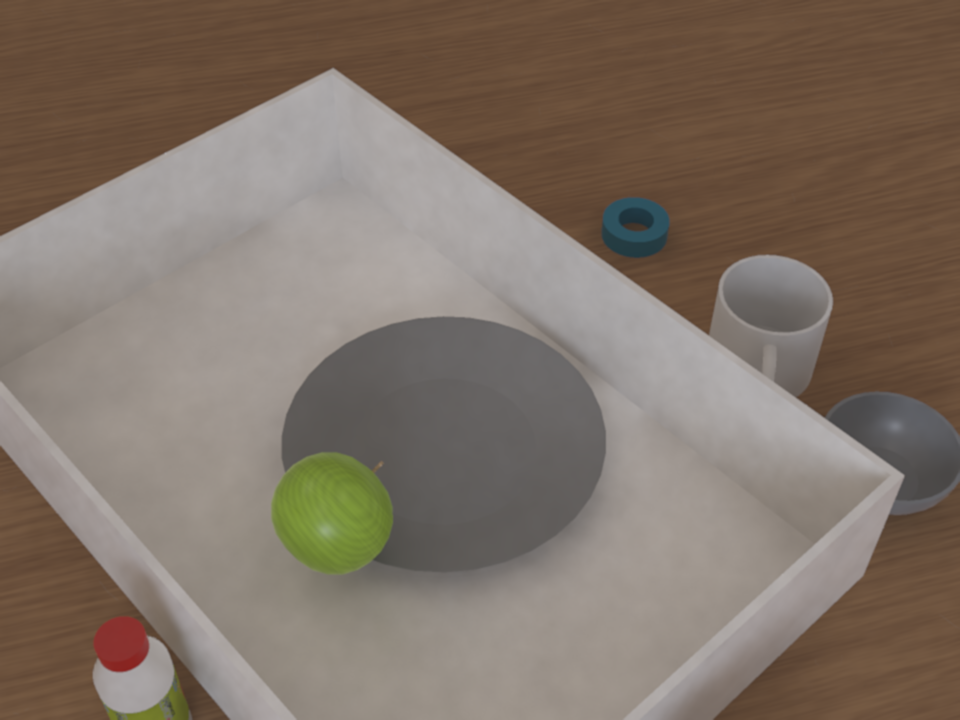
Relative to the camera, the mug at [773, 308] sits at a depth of 106.2 cm.
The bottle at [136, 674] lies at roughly 75.8 cm from the camera.
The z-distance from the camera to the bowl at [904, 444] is 98.8 cm.
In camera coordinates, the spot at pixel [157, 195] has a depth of 106.0 cm.
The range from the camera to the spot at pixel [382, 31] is 137.2 cm.
